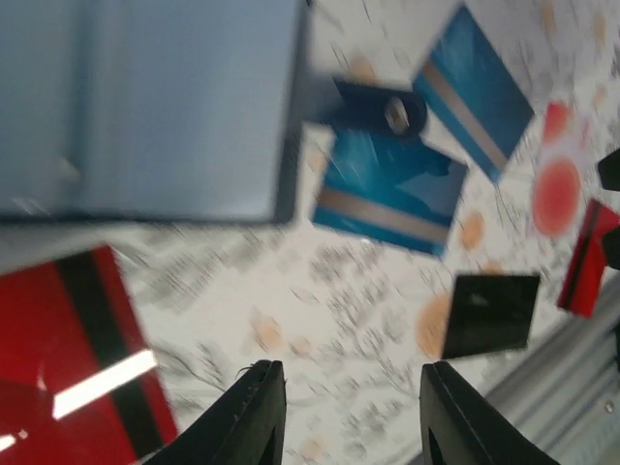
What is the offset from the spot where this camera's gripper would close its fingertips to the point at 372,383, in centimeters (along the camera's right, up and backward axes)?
(2.2, -4.4, -12.0)

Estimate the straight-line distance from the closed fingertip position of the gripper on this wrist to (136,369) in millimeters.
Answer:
98

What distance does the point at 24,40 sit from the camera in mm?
125

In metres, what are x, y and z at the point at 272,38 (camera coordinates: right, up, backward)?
(-0.014, 0.074, -0.160)

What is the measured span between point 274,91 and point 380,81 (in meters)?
0.05

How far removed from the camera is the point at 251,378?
8.2cm

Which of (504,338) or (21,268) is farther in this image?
(504,338)

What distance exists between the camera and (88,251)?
14.5cm

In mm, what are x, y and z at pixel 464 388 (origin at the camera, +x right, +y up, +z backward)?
(28, -28, -73)

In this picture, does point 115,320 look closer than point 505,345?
Yes

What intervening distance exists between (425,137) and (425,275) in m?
0.07

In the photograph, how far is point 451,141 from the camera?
0.21 m

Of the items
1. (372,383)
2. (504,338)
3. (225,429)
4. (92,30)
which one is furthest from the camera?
(504,338)

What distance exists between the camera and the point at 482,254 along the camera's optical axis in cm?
23.8

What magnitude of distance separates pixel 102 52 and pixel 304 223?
9.3cm

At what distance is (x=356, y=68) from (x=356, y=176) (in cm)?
4.7

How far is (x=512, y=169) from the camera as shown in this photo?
9.38 inches

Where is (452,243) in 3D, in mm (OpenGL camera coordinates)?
(79, -6, -225)

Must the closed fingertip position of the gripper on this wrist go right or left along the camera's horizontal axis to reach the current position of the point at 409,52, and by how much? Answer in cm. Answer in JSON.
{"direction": "right", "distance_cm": 3.6}

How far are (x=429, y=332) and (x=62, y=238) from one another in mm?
178

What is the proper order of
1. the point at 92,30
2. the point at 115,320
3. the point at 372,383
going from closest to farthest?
the point at 92,30 → the point at 115,320 → the point at 372,383

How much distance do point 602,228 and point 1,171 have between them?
35.5 centimetres

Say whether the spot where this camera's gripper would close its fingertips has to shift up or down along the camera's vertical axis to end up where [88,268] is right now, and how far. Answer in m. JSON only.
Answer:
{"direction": "up", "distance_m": 0.022}

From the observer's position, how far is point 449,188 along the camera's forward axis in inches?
8.52

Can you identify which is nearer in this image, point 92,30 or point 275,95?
point 92,30

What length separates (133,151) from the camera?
0.14 metres

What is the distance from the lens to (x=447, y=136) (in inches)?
8.24
